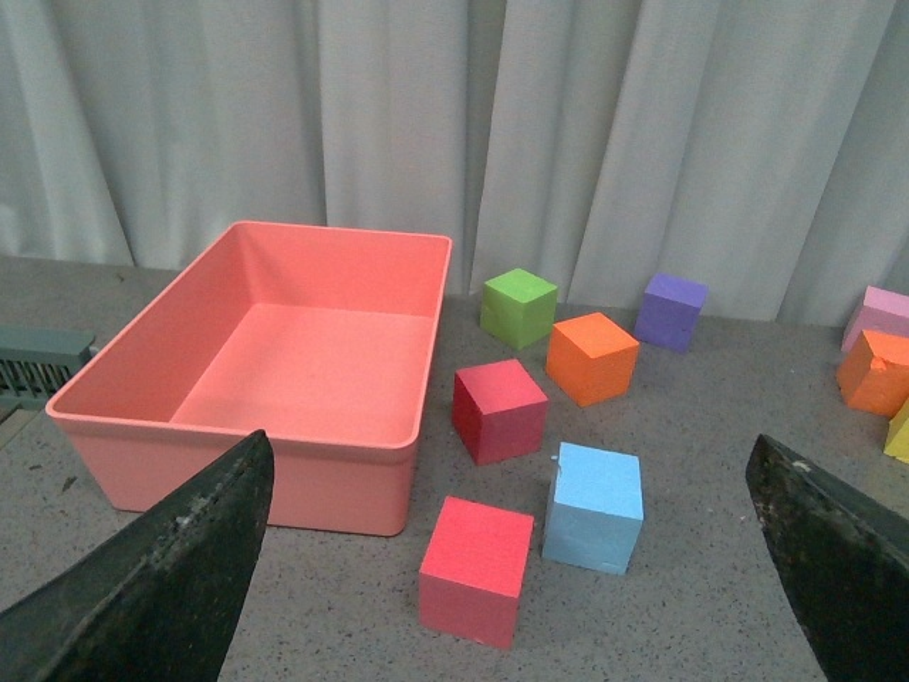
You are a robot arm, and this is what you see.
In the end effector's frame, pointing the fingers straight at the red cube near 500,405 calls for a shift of 2.8 cm right and 20.2 cm down.
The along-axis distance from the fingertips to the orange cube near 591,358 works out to 37.3 cm.
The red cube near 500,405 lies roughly 35.9 cm from the fingertips.
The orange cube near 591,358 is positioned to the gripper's right.
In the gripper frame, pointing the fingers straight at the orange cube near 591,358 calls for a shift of 11.9 cm right and 20.4 cm down.
